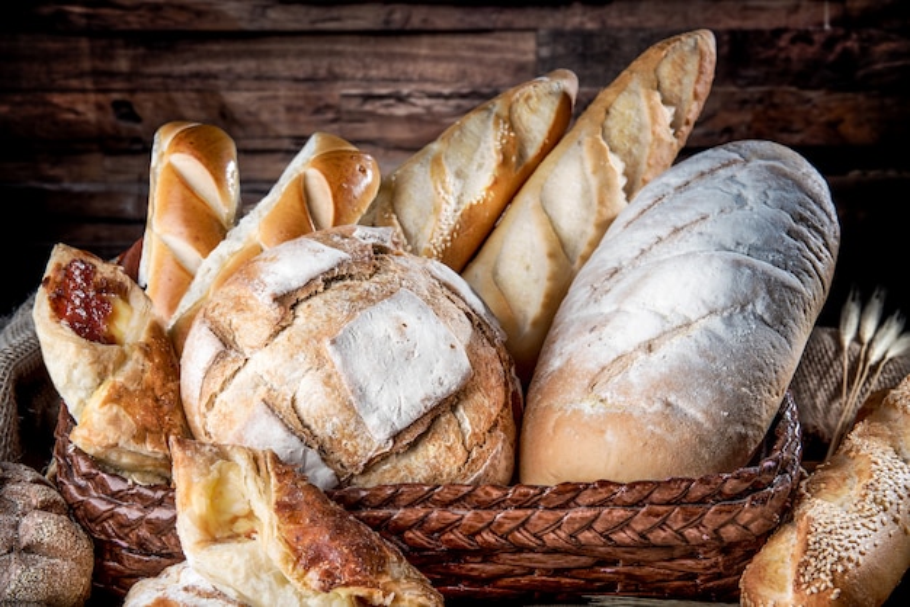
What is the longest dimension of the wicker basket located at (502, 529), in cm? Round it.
42 centimetres
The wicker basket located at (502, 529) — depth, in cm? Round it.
95 centimetres
